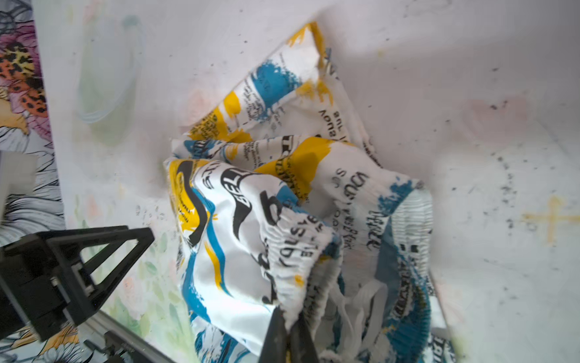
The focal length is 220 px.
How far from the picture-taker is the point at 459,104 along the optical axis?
0.502ft

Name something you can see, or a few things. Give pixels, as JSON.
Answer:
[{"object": "white cord", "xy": [365, 302]}, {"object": "cloth", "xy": [268, 206]}]

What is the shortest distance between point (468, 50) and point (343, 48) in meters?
0.085

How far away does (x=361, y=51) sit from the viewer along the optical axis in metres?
0.181

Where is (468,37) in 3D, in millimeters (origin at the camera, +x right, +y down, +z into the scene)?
(115, -87, 149)

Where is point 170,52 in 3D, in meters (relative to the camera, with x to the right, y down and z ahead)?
(-0.155, -0.156, 0.294)

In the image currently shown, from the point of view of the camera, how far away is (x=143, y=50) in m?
0.323

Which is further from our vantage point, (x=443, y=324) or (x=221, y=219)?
(x=443, y=324)

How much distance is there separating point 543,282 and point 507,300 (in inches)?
0.88

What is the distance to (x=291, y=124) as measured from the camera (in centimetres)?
20.4

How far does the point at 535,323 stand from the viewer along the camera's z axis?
14.2 cm

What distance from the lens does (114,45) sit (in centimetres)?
35.9

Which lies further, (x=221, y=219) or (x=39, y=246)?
(x=39, y=246)

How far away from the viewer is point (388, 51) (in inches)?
6.75

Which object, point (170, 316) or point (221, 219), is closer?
point (221, 219)

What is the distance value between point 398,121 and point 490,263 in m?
0.112

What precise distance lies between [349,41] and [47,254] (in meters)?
0.291

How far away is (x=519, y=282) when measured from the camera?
0.144 metres
